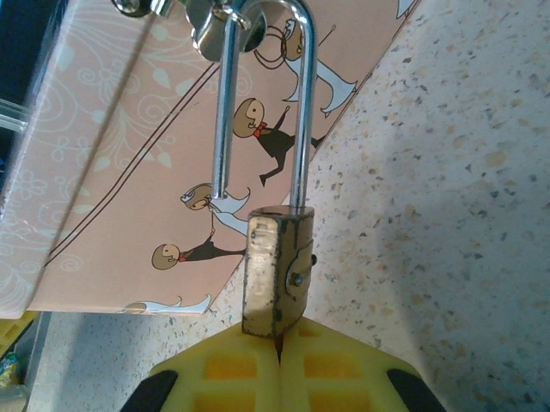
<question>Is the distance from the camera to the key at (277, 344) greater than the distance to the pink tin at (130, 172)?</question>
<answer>No</answer>
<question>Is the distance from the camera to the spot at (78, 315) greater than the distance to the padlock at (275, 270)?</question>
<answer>Yes</answer>
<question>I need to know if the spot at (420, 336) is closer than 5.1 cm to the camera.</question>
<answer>No</answer>
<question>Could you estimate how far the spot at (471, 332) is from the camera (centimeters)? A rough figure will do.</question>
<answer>8 cm</answer>
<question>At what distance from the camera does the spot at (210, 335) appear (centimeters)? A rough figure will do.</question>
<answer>15 cm</answer>
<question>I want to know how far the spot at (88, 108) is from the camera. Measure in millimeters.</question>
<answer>88 mm</answer>
